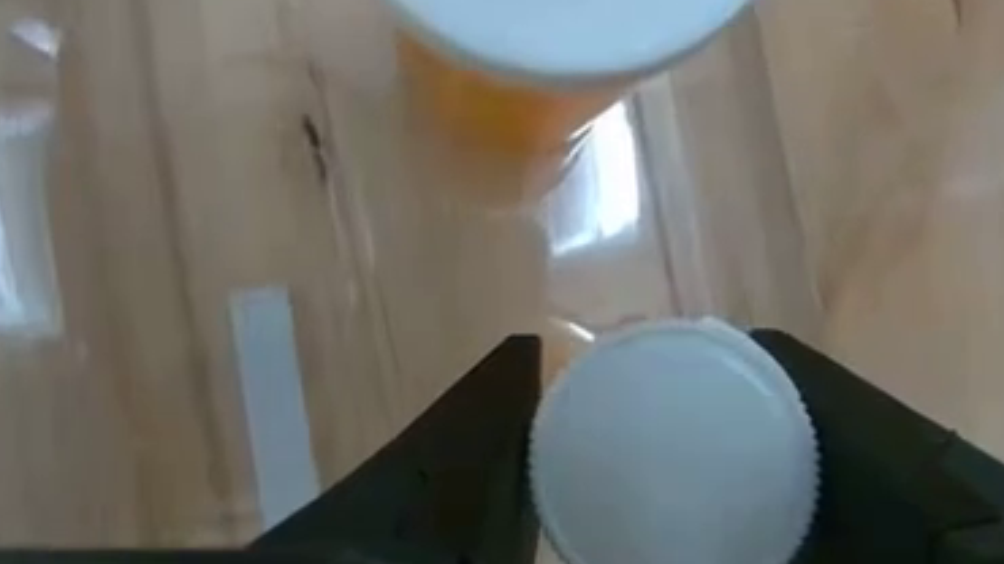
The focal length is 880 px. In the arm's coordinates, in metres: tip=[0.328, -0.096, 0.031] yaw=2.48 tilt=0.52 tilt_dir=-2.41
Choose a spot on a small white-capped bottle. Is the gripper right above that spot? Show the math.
Small white-capped bottle: pixel (668, 462)
Going straight down, the gripper lands at: (616, 365)
Error right in the picture ≈ -0.001 m
Error up in the picture ≈ -0.008 m
Picture right, in the arm's axes = (cos(yaw), sin(yaw)) = (cos(2.48), sin(2.48)) = (-0.789, 0.614)
Picture up, in the arm's axes = (-sin(yaw), cos(yaw)) = (-0.614, -0.789)
Move = error right · picture right + error up · picture up = -0.001 · (-0.789, 0.614) + (-0.008) · (-0.614, -0.789) = (0.006, 0.006) m
New position = tip + move = (0.328, -0.096) + (0.006, 0.006) = (0.334, -0.090) m
Distance to move = √(0.006² + 0.006²) = 0.008 m
Lined up (within 0.02 m)? 0.008 < 0.02, so yes
